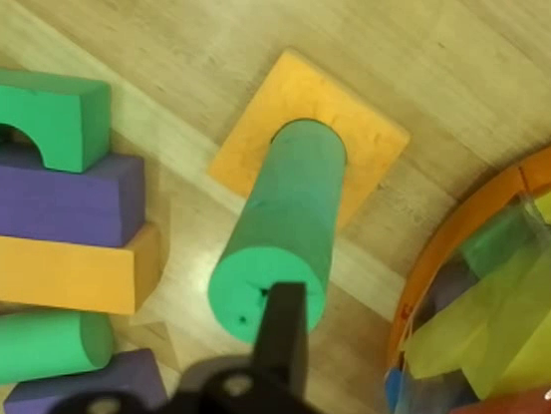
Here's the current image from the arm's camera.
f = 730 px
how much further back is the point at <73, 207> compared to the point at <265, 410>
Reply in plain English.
Something like 26 centimetres.
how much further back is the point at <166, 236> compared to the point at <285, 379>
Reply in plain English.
Something like 29 centimetres.
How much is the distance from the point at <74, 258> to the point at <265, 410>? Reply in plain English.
Just about 28 centimetres.
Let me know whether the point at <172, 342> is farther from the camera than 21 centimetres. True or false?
True.
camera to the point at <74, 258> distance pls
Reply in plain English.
Close to 37 centimetres.
